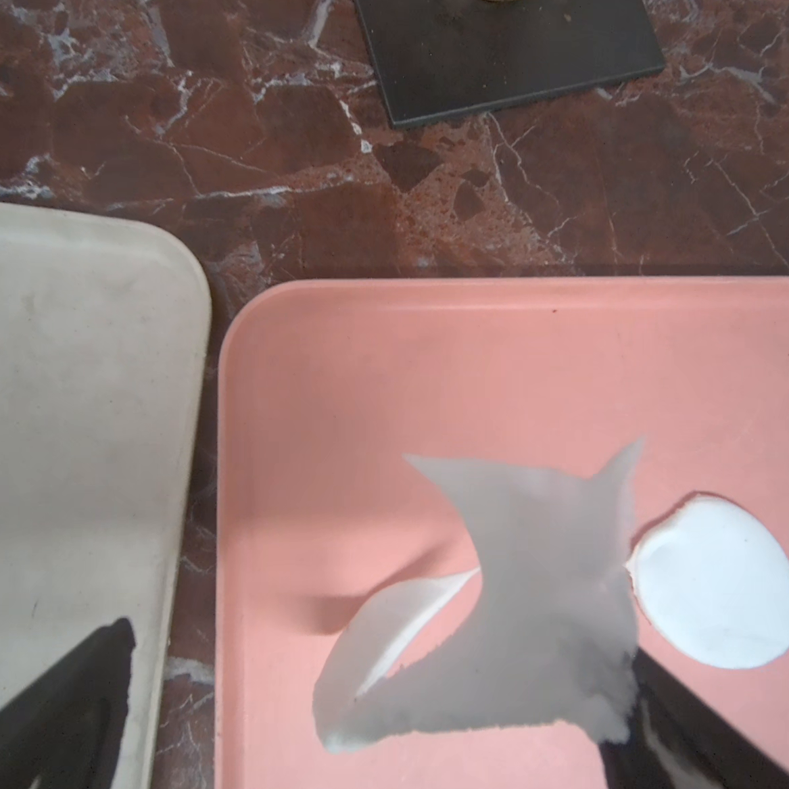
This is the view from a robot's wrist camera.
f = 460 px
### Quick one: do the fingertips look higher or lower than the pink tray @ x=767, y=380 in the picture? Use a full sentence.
The fingertips are lower in the picture.

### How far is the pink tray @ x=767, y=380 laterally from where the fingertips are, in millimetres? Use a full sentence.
Laterally, the pink tray lies away from the gripper tips by 188 millimetres to the right.

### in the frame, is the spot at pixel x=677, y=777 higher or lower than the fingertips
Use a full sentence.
In the frame, the spot at pixel x=677, y=777 appears lower than the fingertips.

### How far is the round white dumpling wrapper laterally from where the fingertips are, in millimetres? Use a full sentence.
Laterally, the round white dumpling wrapper lies away from the gripper tips by 149 millimetres to the right.

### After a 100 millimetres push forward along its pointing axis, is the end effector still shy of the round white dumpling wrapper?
no

